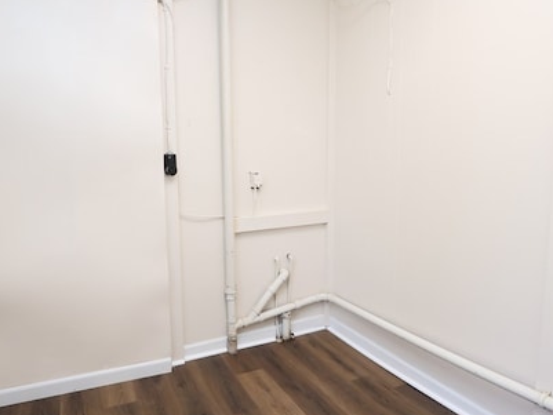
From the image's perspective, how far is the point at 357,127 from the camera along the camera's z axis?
255cm

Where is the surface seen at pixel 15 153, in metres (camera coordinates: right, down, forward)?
(-1.35, -0.28, 1.80)

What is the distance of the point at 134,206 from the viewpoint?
6.91 feet

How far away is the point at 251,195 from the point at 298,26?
121 cm

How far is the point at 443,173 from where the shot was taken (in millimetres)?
2023

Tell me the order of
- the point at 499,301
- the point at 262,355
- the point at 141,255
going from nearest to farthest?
the point at 499,301 → the point at 141,255 → the point at 262,355

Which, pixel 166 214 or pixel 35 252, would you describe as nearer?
pixel 35 252

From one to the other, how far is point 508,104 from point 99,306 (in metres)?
2.29

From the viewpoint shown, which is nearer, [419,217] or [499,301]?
[499,301]

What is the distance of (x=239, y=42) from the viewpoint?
2.40m

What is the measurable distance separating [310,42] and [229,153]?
1.02 metres

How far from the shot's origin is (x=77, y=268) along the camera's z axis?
200cm

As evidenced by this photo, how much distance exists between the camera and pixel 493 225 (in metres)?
1.82

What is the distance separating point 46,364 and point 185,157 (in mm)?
1419

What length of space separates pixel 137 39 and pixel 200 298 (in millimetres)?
1634

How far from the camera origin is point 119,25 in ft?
6.45

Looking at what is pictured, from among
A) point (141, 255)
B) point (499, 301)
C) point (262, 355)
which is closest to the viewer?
point (499, 301)

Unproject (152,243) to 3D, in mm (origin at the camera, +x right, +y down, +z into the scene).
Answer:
(-754, 213, 2180)

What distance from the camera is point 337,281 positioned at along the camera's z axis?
9.36ft

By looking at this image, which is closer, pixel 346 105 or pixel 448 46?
pixel 448 46

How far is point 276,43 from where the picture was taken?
2521 millimetres

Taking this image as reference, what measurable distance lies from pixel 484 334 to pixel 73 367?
216 cm

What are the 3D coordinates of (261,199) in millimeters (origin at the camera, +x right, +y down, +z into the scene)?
(-121, -60, 2594)
